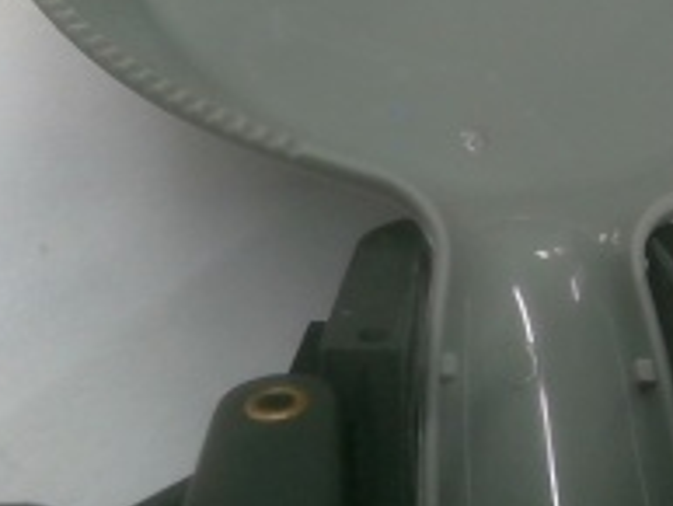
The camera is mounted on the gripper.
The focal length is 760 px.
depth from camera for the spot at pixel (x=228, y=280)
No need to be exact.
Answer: It's 0.16m away.
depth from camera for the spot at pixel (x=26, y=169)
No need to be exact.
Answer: It's 0.17m away.
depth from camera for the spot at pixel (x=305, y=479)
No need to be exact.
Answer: It's 0.06m away.
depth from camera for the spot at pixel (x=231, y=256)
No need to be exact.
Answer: It's 0.16m away.
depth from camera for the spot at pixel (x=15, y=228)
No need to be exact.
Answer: It's 0.16m away.
